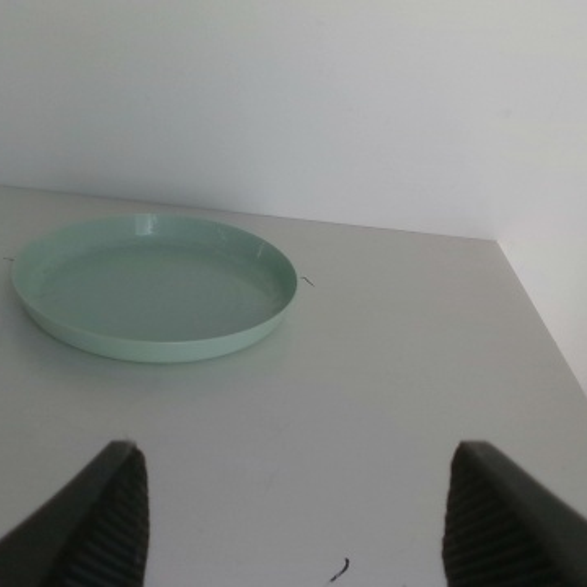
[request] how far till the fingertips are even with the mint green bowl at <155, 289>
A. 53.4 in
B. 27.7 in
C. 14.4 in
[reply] C
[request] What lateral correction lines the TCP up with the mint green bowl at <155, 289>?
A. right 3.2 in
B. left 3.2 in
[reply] B
